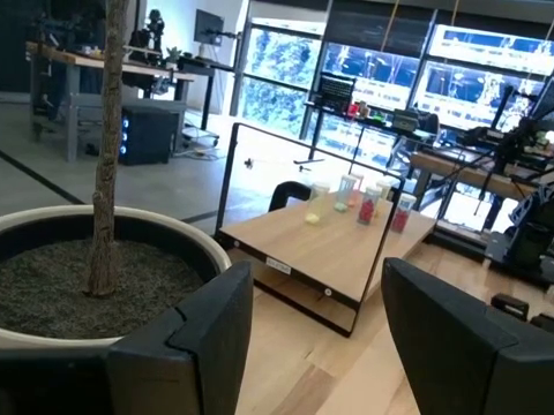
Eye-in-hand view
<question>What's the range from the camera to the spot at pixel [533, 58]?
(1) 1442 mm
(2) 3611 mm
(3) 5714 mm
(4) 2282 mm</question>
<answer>2</answer>
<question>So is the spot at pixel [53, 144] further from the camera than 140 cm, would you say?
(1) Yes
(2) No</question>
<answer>1</answer>
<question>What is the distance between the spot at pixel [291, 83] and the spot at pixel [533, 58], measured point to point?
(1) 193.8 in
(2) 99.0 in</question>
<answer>2</answer>
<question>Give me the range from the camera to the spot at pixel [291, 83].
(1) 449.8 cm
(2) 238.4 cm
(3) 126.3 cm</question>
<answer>1</answer>
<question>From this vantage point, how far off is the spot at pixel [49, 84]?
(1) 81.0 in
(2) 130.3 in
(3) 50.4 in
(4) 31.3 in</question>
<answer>2</answer>
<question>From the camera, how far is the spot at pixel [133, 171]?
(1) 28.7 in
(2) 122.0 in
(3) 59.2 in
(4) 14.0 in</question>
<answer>2</answer>
